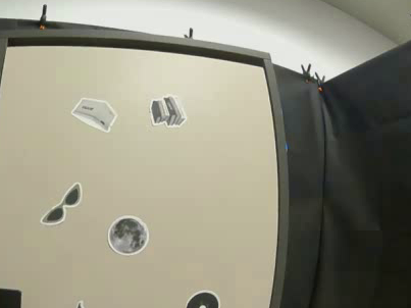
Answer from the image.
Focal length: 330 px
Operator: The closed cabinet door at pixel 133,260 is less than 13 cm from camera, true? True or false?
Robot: false
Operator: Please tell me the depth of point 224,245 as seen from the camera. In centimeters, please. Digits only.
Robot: 35.7
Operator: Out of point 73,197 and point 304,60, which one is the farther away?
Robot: point 304,60
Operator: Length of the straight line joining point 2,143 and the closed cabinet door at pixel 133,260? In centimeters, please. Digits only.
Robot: 19.8
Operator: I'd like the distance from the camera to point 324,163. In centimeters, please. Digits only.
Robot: 114.1
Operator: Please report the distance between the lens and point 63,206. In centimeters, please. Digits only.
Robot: 30.8
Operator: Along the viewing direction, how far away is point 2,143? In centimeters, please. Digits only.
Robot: 29.9
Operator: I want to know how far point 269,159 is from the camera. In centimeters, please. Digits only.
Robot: 40.1
